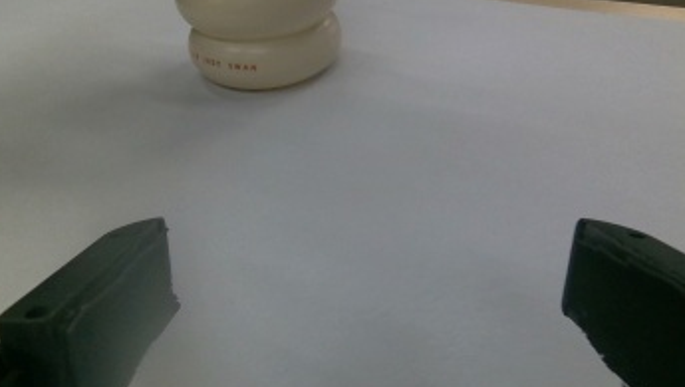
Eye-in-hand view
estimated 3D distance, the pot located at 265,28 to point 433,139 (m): 0.112
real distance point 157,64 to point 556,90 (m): 0.266
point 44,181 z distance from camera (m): 0.212
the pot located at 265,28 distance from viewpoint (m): 0.242
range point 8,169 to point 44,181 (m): 0.028
